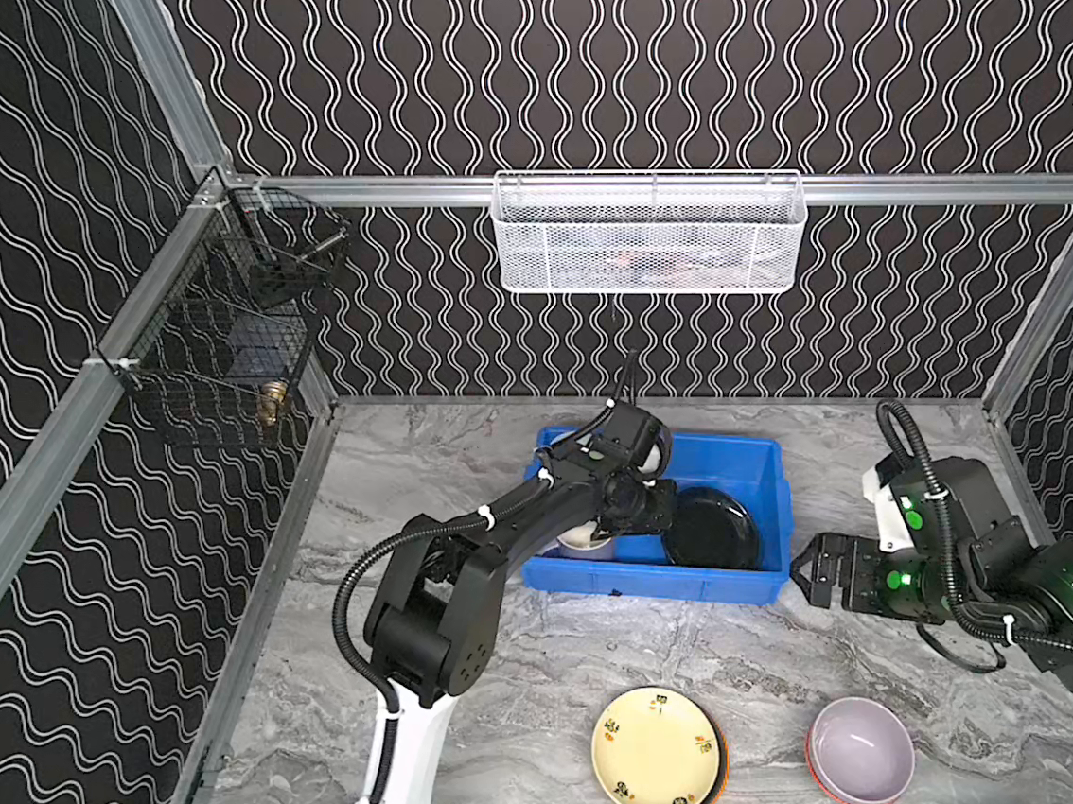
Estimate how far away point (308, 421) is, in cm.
124.9
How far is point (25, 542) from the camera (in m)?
0.603
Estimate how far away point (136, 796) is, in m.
0.793
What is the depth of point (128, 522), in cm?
78.4
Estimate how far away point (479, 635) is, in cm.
57.1
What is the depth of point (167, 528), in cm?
85.1
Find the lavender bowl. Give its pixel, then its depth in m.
(860, 752), 0.831 m
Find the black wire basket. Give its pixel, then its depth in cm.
(221, 356), 95.0 cm
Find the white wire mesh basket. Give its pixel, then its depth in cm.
(734, 242), 96.3 cm
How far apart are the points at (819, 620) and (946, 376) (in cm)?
53.5
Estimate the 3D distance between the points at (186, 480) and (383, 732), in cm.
50.2
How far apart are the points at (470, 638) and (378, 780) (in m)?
0.168
